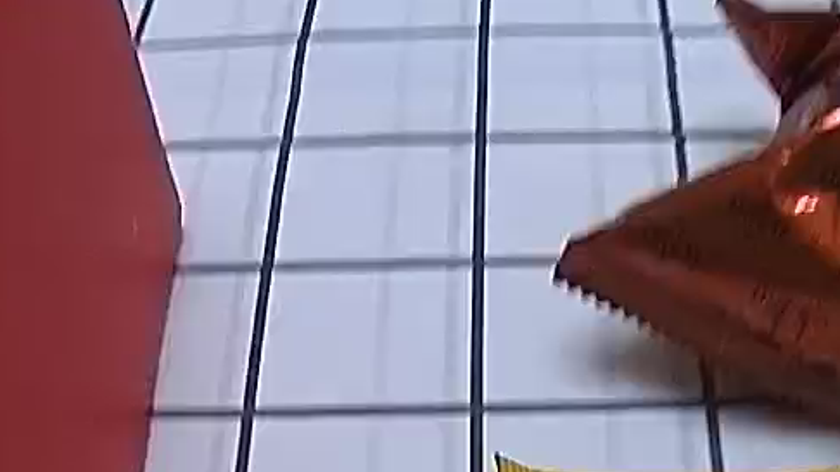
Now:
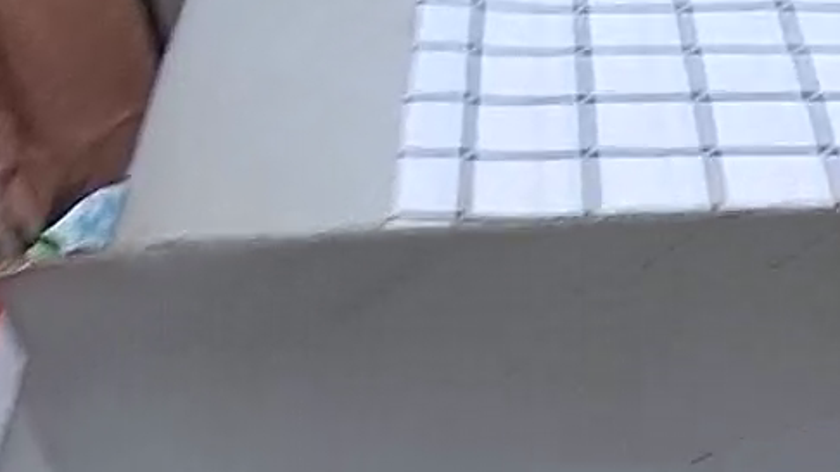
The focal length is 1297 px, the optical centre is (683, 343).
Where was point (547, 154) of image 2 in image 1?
out of view
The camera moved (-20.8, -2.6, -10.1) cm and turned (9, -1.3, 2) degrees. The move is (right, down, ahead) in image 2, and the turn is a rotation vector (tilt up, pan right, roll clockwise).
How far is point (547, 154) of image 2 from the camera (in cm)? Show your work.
Same point in image 1: out of view, so can't triangulate
Depth ≈ 49.7 cm
